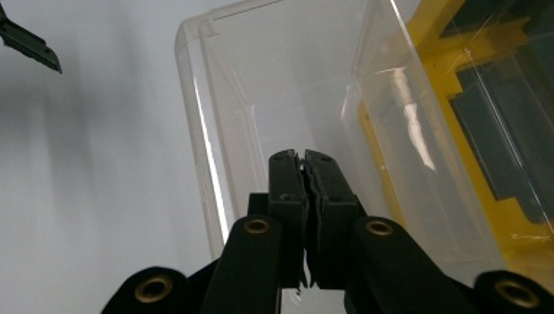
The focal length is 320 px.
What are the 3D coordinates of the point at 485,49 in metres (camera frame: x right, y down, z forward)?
(0.112, -0.058, 0.171)

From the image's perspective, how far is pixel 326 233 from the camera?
7.4 centimetres

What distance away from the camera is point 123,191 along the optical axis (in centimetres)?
29.8

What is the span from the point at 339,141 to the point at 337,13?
0.182m

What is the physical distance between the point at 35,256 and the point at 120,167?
0.363ft

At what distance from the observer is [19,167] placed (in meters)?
0.307

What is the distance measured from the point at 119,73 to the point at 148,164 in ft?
0.363

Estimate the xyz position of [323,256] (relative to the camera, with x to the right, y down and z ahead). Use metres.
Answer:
(0.011, 0.024, 0.075)

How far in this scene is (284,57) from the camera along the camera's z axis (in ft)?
0.498

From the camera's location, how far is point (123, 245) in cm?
28.5

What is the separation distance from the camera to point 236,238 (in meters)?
0.066

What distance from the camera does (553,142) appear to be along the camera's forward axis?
154 mm

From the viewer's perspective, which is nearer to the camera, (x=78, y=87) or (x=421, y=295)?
(x=421, y=295)

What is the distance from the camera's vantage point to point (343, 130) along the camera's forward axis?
12.06 inches

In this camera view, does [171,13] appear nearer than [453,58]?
No

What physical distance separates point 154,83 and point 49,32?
147 millimetres

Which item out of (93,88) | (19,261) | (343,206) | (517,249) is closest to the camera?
(343,206)

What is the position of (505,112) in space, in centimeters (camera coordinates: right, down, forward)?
(12.2, -2.4, 17.1)

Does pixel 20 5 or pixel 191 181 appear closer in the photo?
pixel 191 181

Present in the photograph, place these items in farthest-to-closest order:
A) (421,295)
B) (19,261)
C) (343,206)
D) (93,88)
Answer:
(93,88)
(19,261)
(343,206)
(421,295)

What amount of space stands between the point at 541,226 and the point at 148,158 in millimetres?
298

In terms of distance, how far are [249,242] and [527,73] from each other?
174mm

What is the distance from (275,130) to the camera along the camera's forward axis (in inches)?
12.16
